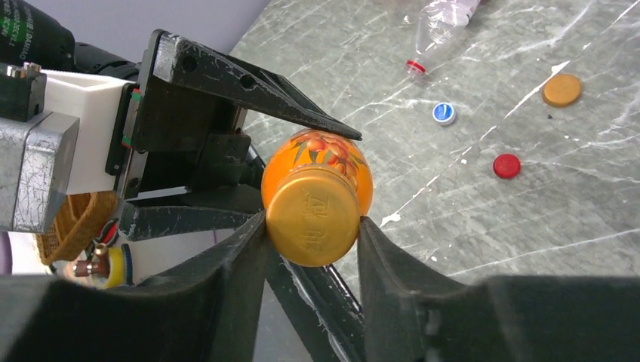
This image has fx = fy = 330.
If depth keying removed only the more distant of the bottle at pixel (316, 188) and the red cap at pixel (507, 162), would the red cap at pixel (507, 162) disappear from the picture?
yes
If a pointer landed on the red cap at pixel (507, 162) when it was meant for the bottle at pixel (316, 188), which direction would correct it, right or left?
left
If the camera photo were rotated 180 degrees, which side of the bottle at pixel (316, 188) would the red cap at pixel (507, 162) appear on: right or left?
left
